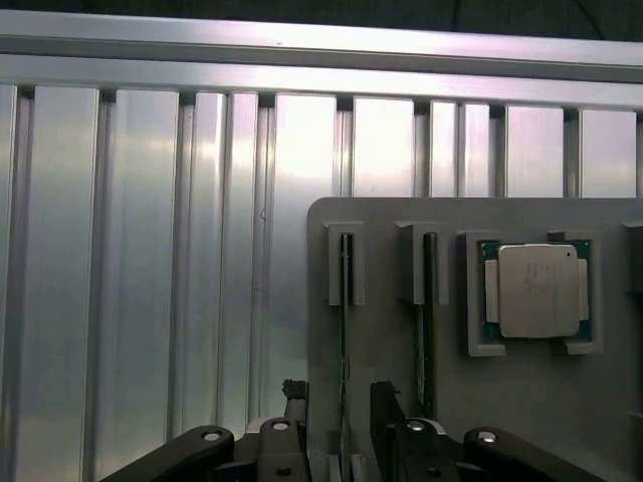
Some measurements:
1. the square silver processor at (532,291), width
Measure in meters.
0.04
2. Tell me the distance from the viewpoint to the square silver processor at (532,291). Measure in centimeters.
18
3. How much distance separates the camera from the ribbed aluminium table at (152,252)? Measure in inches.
8
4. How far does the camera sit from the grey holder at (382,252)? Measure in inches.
8
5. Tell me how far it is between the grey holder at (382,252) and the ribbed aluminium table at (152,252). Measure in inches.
4
